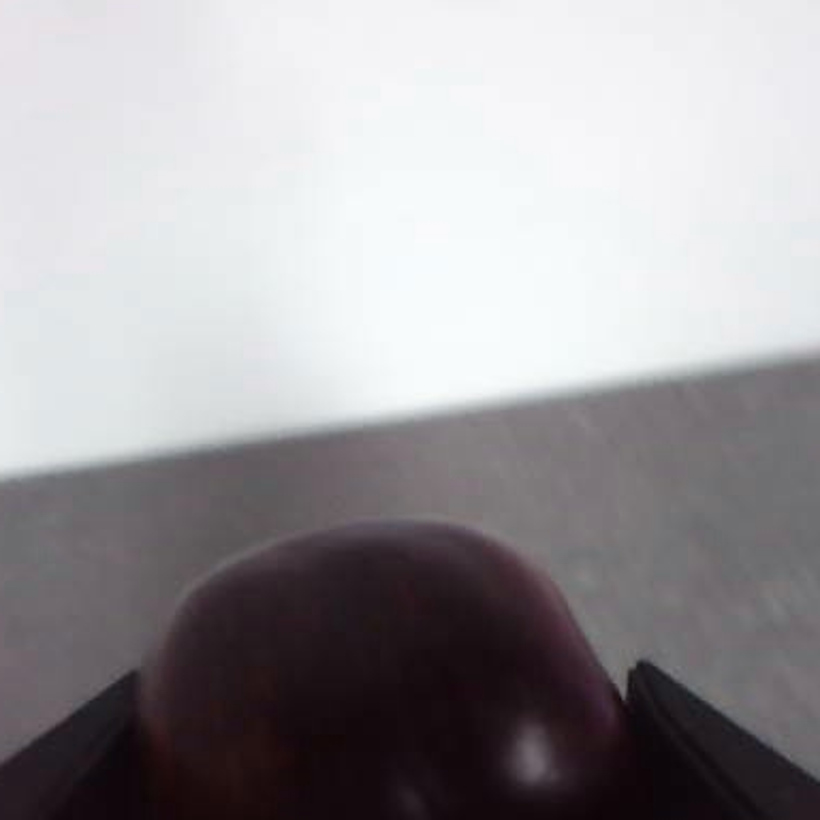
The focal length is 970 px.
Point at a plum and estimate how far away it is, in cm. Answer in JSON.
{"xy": [391, 750], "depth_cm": 8.7}
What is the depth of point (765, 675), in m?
0.63
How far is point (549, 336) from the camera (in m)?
0.73
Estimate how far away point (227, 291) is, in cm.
60.5
